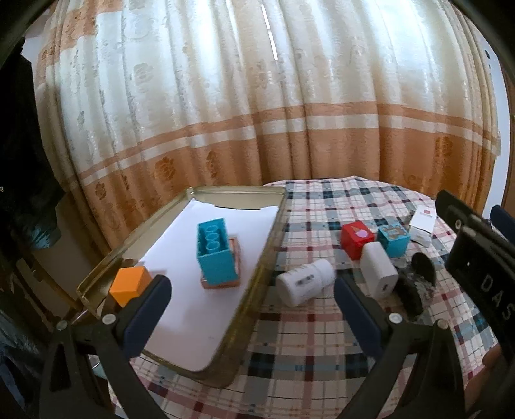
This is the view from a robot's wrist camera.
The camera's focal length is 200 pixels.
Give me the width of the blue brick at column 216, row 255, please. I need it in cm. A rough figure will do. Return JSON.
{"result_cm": 3}
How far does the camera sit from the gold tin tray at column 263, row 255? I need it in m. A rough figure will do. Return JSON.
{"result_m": 0.18}
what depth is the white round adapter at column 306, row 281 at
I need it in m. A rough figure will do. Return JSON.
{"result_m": 0.17}
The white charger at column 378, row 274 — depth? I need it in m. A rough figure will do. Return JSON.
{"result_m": 0.16}
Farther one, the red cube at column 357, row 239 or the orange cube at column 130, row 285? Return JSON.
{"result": "red cube"}
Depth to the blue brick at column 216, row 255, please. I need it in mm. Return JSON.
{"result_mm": 172}
